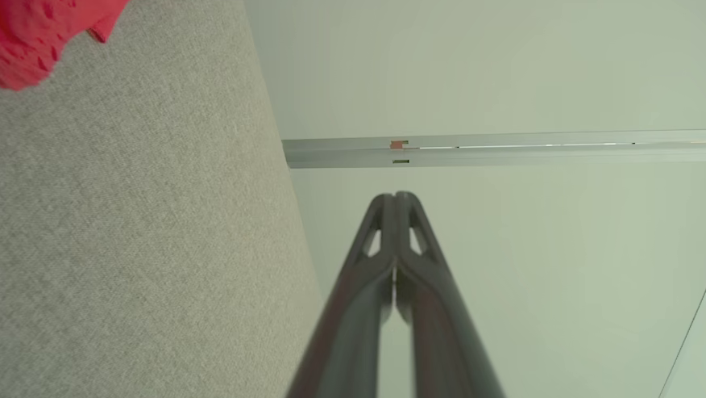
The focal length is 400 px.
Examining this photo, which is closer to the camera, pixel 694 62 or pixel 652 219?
pixel 694 62

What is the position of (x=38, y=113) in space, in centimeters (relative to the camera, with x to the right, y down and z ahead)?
(-12.5, -3.4, 16.0)

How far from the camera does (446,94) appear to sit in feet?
2.360

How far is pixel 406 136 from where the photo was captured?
78.6cm

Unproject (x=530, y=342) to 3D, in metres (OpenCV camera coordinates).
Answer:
(0.514, 0.415, 1.114)

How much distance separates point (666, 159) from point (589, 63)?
0.281 m

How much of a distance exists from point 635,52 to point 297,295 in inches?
26.48

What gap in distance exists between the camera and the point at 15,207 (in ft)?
0.501

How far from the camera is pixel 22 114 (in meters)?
0.153

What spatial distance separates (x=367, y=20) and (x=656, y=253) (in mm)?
846

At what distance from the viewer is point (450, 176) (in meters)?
0.833

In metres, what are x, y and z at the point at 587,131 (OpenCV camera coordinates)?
(0.455, -0.130, 0.723)

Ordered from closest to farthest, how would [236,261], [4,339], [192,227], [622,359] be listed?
[4,339] < [192,227] < [236,261] < [622,359]

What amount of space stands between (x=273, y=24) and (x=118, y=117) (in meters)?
0.542

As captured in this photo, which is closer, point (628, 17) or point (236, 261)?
point (236, 261)

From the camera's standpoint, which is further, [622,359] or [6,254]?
[622,359]

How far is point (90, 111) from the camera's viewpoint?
0.184 meters

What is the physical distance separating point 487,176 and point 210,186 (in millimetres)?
662

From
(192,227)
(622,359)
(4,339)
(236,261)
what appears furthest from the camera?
(622,359)

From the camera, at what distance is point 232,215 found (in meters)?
0.318

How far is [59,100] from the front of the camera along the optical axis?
0.169 metres

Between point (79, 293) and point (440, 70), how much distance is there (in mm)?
645

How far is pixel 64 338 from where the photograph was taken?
17.4 cm
